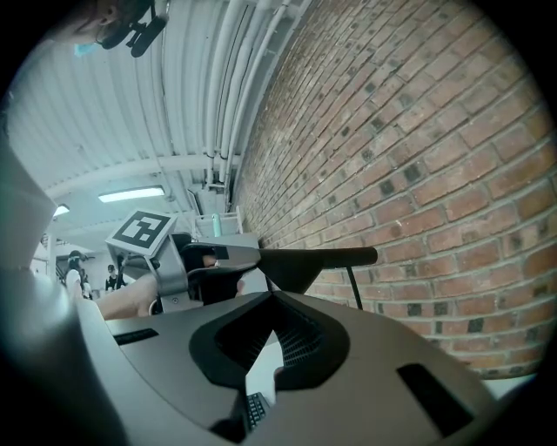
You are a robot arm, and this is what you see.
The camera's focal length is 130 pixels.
distance from camera to the point at (347, 191) in centimeters? Leave out the unit. 40.7
Please report the distance between the lens and the point at (298, 106). (in centimeters) Leave out the unit. 53.7
Please give distance of the point at (245, 136) from the point at (259, 160). (in centimeters) Leave out the unit. 65.7
